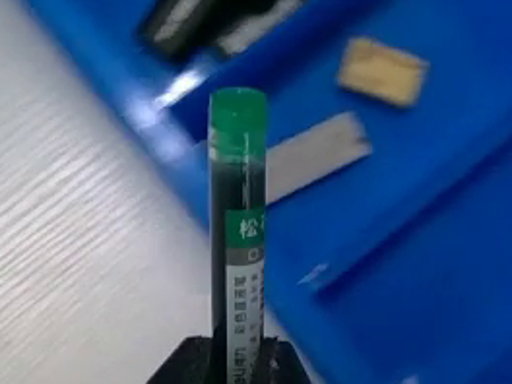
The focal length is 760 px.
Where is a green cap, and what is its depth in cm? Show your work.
Position in the image: (237, 109)
Edge pixels: (238, 88), (238, 156)
Size in the image = 156 - 88 = 68 px
True size ≈ 1.1 cm
Distance = focal length * true size / size in the image = 760 * 1.1 / 68 = 12.3 cm
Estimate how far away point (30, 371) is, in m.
0.315
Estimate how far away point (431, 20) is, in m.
0.338
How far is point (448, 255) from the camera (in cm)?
33.5
